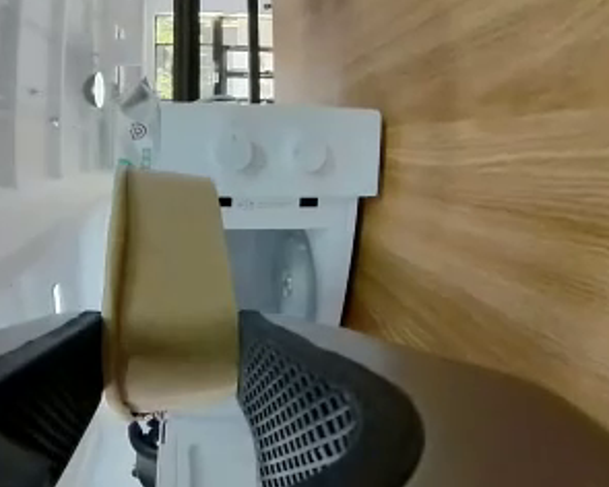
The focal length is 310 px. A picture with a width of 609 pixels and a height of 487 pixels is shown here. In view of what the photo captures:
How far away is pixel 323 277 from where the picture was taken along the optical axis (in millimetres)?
451

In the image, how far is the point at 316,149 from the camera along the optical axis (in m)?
0.331

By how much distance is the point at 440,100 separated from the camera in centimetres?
29.1

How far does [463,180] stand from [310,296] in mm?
268

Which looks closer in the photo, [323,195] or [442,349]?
[442,349]

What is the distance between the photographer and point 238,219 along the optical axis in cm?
36.6

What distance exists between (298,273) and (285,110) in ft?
0.917

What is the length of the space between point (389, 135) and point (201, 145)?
22.0 cm

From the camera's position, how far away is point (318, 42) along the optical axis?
0.497 meters

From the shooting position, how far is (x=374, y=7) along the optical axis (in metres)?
0.342

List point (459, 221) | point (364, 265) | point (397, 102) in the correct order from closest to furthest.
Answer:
point (459, 221) → point (397, 102) → point (364, 265)

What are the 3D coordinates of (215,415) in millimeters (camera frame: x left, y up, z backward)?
(111, -259, -449)

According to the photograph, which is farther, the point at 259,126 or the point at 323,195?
the point at 323,195

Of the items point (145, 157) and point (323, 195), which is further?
point (323, 195)

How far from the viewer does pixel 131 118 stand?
289 mm

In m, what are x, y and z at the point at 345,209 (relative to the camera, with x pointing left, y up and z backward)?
(-0.051, 0.040, -0.404)

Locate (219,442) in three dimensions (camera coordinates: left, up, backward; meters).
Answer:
(0.094, -0.281, -0.418)

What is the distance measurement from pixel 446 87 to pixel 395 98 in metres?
0.080

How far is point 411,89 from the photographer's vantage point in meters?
0.323

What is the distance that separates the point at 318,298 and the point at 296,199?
0.157 meters

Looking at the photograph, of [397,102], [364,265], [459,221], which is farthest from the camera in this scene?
[364,265]

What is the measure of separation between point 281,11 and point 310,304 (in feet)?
2.133

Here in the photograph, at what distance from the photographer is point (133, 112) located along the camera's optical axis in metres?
0.290
